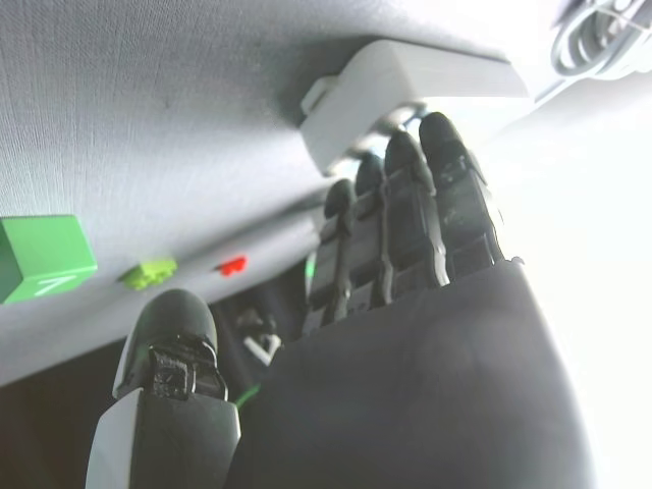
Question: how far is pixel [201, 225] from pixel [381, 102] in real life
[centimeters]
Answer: 17.8 centimetres.

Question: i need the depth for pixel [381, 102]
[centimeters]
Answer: 14.7 centimetres.

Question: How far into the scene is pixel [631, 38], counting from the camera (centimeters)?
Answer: 18.5 centimetres.

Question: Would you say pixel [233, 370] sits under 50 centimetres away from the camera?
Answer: No.

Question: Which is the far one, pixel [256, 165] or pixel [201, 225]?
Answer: Pixel [201, 225].

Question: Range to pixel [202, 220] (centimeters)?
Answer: 25.3 centimetres.

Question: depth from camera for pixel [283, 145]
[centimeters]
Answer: 20.1 centimetres.

